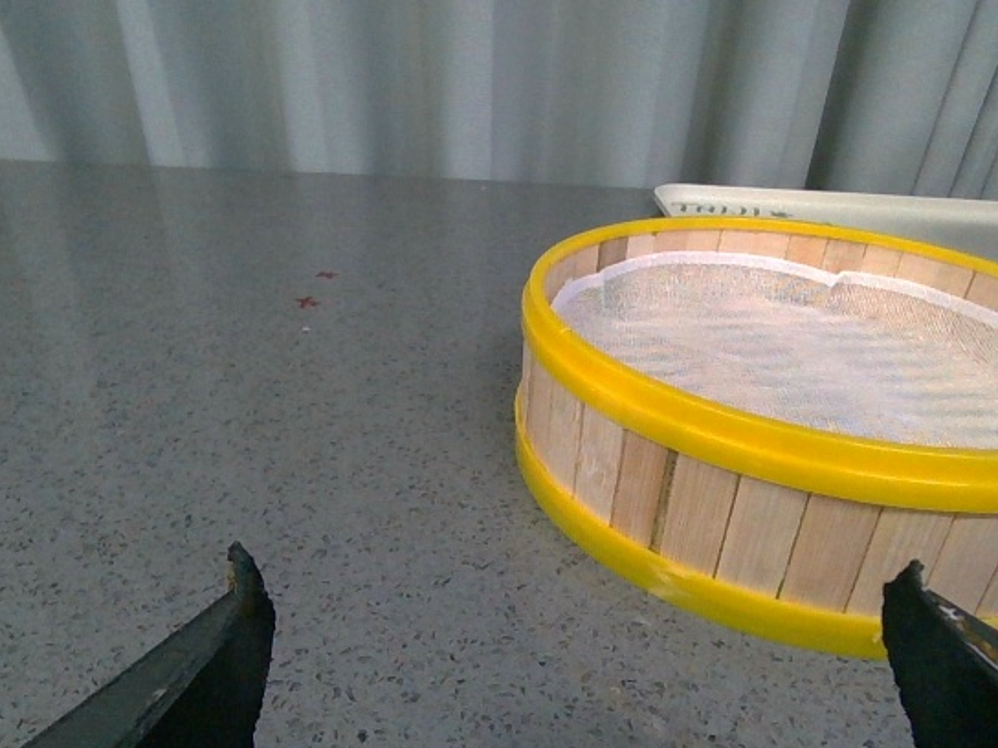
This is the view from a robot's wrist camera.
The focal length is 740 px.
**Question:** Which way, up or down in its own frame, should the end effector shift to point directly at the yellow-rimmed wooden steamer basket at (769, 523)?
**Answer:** Down

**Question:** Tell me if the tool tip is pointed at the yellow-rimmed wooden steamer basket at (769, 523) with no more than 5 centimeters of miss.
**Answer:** No

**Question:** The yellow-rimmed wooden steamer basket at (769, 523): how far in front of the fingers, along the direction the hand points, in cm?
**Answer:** About 8.1 centimeters

